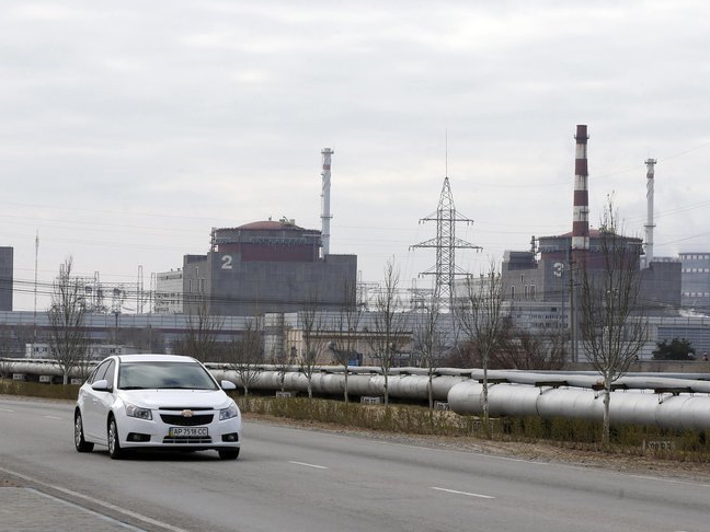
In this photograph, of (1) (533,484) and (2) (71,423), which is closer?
(1) (533,484)

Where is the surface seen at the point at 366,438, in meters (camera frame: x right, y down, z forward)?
(0.26, 3.85, 30.97)

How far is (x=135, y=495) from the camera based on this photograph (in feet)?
52.9

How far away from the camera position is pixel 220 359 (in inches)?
2993

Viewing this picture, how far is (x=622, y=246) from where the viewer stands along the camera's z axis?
33.0m

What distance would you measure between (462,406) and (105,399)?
17.3 meters

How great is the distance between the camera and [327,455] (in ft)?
77.7

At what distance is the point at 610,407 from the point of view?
30390 millimetres

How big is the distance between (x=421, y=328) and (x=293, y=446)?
4832 centimetres

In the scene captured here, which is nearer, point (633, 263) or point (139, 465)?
point (139, 465)

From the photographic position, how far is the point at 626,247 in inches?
1307

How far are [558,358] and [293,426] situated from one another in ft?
102

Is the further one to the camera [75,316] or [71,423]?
[75,316]

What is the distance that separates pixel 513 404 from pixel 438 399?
561 inches

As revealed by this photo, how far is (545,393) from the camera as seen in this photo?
110 feet

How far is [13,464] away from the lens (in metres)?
20.6

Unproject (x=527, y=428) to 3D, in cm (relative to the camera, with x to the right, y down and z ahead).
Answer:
(409, 386, 3297)

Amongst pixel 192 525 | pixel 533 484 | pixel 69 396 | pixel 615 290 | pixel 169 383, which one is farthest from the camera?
pixel 69 396

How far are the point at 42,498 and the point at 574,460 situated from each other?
12332 millimetres

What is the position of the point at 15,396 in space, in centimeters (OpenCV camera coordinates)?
(-1460, 564, 5957)

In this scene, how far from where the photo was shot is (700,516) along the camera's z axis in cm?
1487

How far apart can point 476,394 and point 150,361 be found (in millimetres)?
15787

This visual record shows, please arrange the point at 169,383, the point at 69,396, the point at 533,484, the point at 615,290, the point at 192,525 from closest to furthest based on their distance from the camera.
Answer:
the point at 192,525
the point at 533,484
the point at 169,383
the point at 615,290
the point at 69,396
